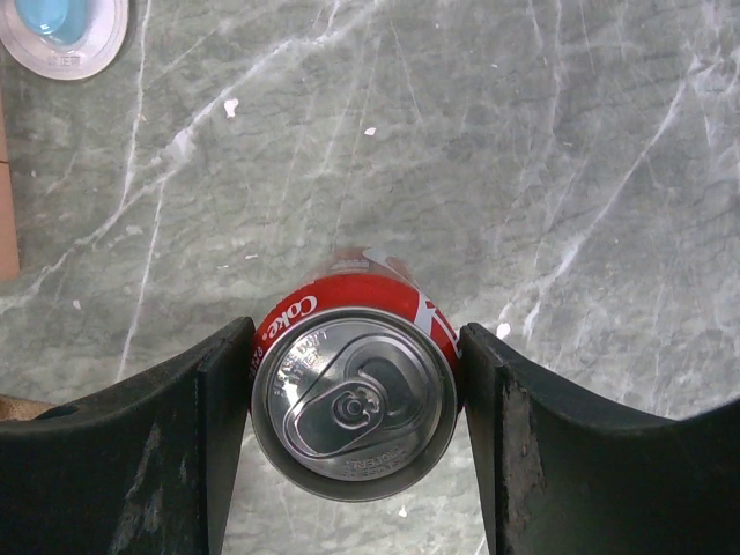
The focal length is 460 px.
* **viewer distance to the grey marble tabletop at x=578, y=174 (millimetres):** 250
* **pixel x=379, y=35 depth (millimetres):** 242
* **depth to pixel x=318, y=360 (millimetres):** 116
